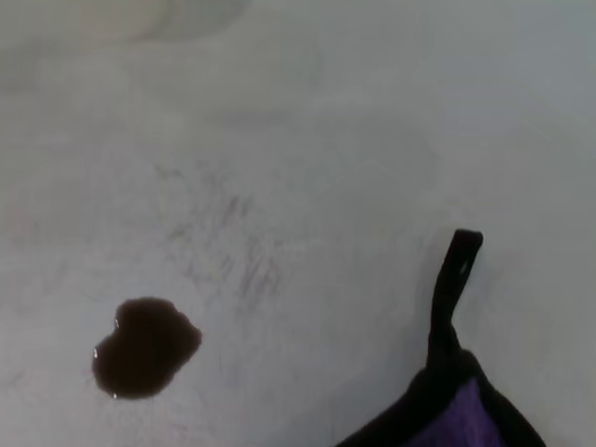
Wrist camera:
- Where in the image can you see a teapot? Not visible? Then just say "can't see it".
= can't see it
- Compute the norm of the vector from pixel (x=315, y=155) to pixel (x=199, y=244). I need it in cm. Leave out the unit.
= 6.2
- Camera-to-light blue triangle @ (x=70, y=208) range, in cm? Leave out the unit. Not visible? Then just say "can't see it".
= can't see it
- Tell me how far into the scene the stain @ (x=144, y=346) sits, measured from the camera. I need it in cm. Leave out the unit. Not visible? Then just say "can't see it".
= 23.7
